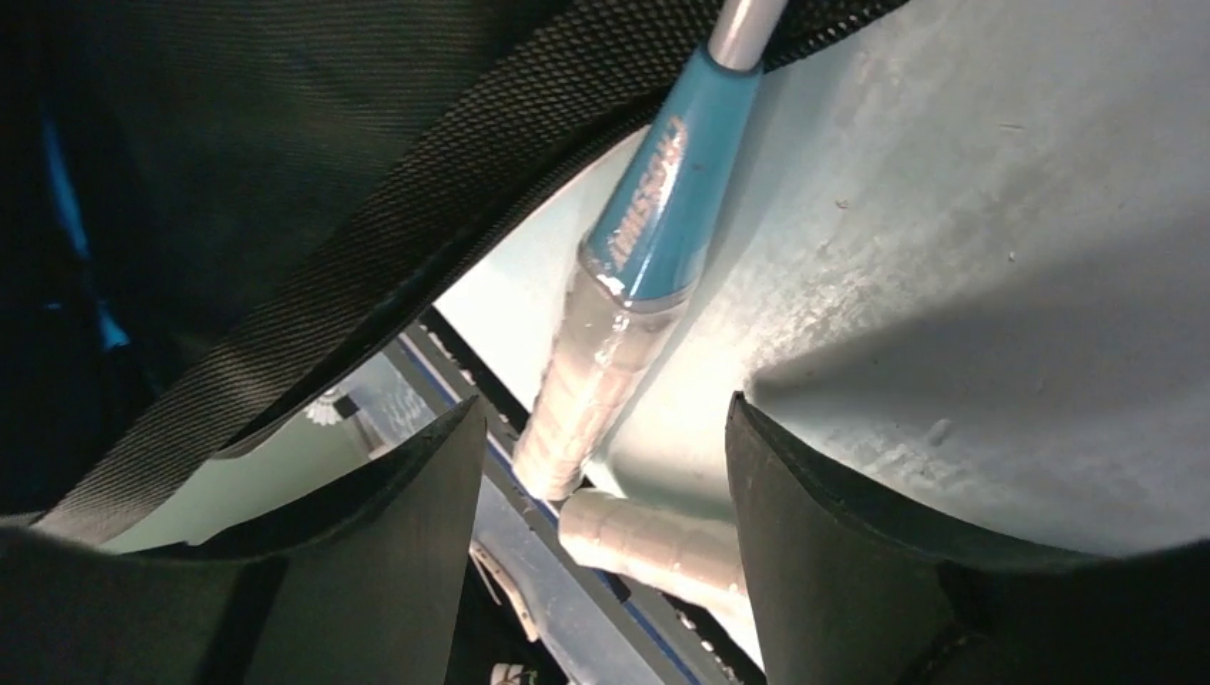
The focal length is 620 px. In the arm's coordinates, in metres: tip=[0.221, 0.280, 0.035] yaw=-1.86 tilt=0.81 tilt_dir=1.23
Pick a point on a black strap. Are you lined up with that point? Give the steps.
Black strap: pixel (594, 67)
Going straight down, the gripper lands at: (635, 387)
Error right in the image: about -0.013 m
Error up in the image: about 0.076 m
Image right, in the arm's axes = (cos(yaw), sin(yaw)) = (cos(-1.86), sin(-1.86)) = (-0.285, -0.958)
Image up, in the arm's axes = (-sin(yaw), cos(yaw)) = (0.958, -0.285)
Move = error right * image right + error up * image up = -0.013 * (-0.285, -0.958) + 0.076 * (0.958, -0.285) = (0.077, -0.009) m
Goal = tip + move = (0.221, 0.280) + (0.077, -0.009) = (0.298, 0.271) m
Length of the move = sqrt(0.077^2 + (-0.009)^2) = 0.078 m
Lined up (within 0.02 m)? 0.078 >= 0.02, so no
